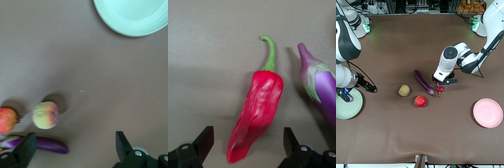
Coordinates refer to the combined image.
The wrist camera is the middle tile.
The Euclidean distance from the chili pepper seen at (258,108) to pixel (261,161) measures 4.0 inches.
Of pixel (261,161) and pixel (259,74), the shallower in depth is pixel (259,74).
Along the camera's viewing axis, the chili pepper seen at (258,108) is 6.1 inches out.
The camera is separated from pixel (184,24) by 7.1 inches.
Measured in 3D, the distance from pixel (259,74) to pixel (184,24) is 4.8 inches.
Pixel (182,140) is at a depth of 7.9 inches.
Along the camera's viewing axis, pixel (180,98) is 7.6 inches out.
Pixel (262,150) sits 7.9 inches from the camera.
